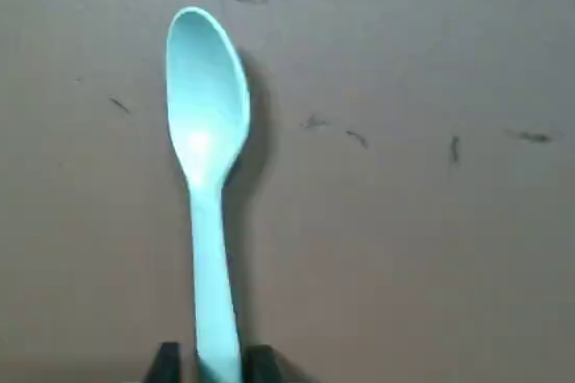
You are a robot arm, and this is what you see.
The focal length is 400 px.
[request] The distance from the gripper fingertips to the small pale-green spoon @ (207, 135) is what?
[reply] 8.6 centimeters
